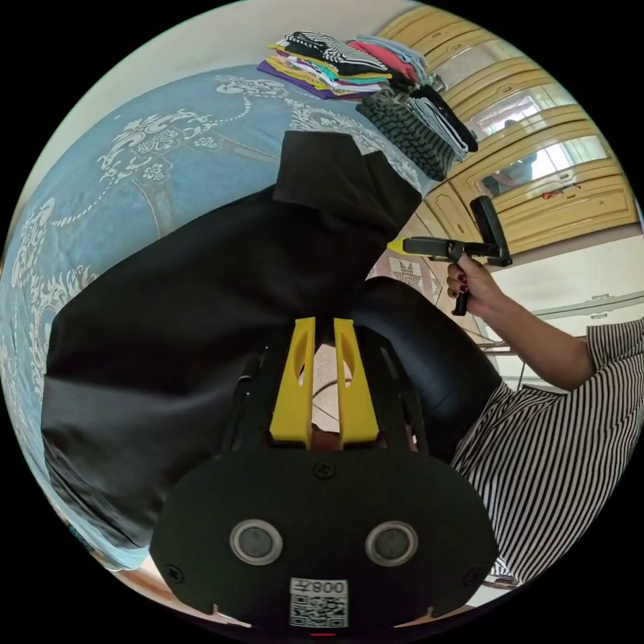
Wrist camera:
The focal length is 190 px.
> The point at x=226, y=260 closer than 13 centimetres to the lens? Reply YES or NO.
NO
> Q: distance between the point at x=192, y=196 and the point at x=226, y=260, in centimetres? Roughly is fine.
about 14 centimetres
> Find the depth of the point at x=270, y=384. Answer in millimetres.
about 80 millimetres
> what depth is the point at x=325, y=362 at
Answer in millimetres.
about 879 millimetres
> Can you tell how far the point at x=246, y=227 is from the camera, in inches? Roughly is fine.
about 8 inches
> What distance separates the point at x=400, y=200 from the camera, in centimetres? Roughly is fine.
about 34 centimetres
